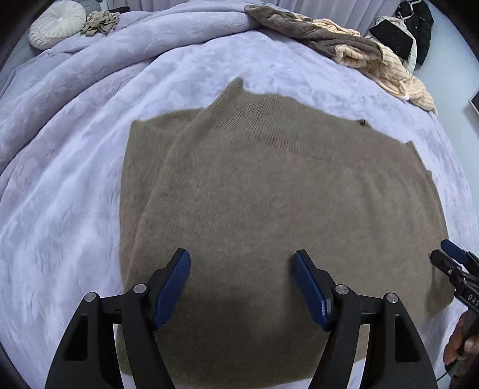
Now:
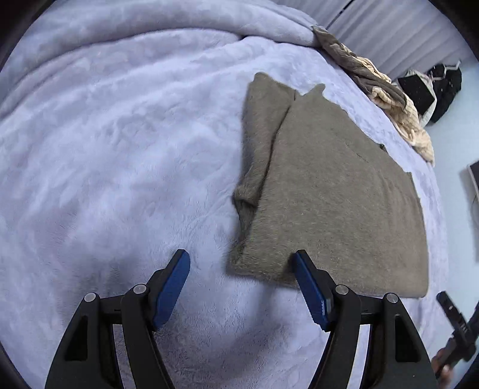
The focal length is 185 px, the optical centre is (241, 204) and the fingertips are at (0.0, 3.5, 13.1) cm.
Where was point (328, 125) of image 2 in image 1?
[252, 137]
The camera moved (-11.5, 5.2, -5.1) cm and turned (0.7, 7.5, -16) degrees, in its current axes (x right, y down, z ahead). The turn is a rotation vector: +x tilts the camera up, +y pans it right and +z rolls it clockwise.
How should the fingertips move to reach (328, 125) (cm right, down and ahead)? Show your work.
In image 1: (252, 137)
Lens distortion: too large to triangulate
Depth: about 22.0 cm
Right of the camera: about 12.2 cm
Down from the camera: about -11.0 cm
From the fingertips = (right, down, depth) - fingertips = (12.2, -11.0, 22.0) - (0.0, 3.5, 13.1) = (12.2, -14.5, 8.9) cm
Between the fingers? no
